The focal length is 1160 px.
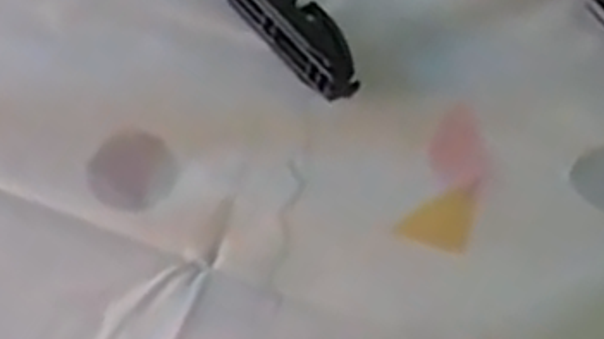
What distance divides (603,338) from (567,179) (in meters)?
0.058

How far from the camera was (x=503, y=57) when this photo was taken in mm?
441

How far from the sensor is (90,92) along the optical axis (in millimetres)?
429

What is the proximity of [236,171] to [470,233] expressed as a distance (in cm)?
8.5

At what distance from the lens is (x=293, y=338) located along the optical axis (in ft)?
1.276

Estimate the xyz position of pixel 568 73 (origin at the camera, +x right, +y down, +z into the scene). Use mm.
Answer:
(101, -36, 440)

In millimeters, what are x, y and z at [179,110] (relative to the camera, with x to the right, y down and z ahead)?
(-45, -22, 426)

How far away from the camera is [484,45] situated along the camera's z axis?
1.454ft

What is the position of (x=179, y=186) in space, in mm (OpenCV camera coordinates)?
(-44, 6, 415)

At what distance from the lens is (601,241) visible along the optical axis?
40.8cm

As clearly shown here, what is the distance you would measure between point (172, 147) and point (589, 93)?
15.6 cm

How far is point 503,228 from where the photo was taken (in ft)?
1.341

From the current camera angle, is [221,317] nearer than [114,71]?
Yes

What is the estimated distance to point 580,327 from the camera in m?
0.396

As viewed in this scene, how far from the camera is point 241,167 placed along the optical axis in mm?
417

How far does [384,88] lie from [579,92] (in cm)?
7.3

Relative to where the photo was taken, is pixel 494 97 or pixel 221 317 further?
pixel 494 97

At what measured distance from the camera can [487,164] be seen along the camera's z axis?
1.374ft

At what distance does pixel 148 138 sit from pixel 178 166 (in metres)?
0.016

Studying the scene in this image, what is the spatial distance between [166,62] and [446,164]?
11.0 cm
